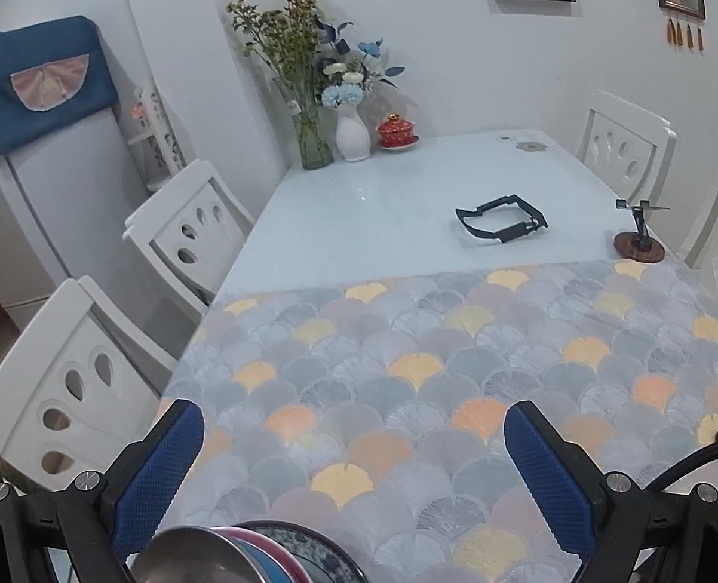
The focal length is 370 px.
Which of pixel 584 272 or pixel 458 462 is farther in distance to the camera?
pixel 584 272

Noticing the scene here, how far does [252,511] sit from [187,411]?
0.831 ft

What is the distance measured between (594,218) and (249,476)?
0.650 meters

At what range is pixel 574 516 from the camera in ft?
0.203

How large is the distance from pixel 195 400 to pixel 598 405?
450 millimetres

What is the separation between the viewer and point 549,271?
0.447 m

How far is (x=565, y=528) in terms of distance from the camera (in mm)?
64

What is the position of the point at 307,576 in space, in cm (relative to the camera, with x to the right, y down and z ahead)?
(-3.0, 17.3, 17.2)

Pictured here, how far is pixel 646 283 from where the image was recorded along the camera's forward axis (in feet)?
1.259

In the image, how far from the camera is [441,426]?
0.322 meters

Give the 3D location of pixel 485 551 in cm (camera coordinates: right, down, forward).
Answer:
(10.0, 20.1, 22.1)

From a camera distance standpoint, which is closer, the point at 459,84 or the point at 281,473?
the point at 281,473

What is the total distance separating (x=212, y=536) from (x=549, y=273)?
0.468 meters

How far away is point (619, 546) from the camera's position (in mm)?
44

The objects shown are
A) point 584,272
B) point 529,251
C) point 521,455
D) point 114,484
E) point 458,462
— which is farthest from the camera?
point 529,251

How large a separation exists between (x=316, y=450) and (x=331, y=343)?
142 mm

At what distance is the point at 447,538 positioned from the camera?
0.238 meters

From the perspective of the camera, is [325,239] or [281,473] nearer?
[281,473]

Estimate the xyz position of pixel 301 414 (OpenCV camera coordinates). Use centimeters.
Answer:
(-6.0, 12.9, 36.5)

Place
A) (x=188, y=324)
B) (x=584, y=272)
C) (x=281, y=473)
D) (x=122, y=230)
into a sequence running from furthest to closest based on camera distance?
1. (x=188, y=324)
2. (x=122, y=230)
3. (x=584, y=272)
4. (x=281, y=473)

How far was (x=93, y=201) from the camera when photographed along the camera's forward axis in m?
0.880

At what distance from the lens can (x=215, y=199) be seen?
2.707 feet

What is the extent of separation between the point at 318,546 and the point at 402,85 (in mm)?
1052
